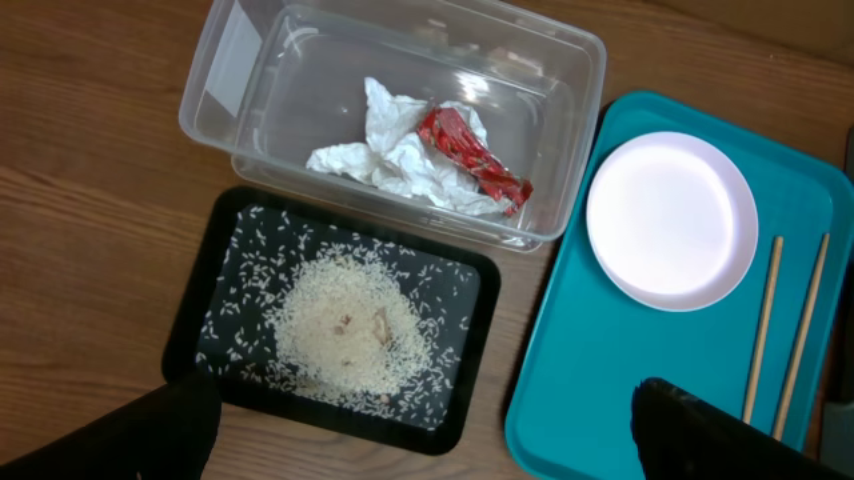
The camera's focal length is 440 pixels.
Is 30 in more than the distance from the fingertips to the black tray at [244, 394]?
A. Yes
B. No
A

